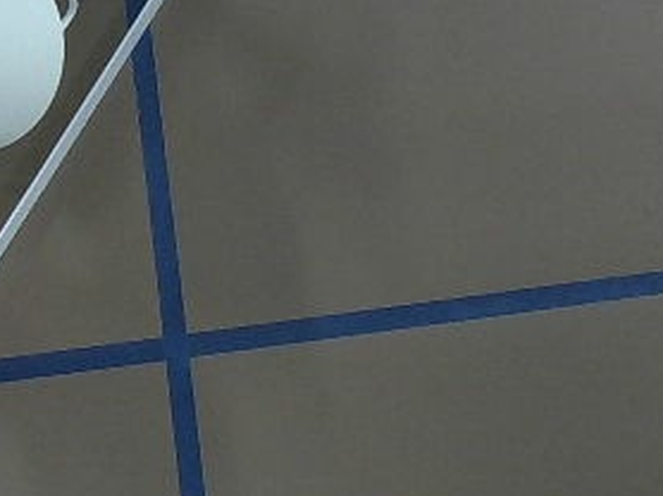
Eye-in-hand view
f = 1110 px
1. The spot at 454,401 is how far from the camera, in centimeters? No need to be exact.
46 cm
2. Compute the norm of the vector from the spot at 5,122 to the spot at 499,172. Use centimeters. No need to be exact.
21 cm
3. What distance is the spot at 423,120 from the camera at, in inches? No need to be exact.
19 in
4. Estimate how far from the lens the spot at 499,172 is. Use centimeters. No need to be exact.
48 cm
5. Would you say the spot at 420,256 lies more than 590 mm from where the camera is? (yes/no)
no
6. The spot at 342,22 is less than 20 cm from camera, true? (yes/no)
no
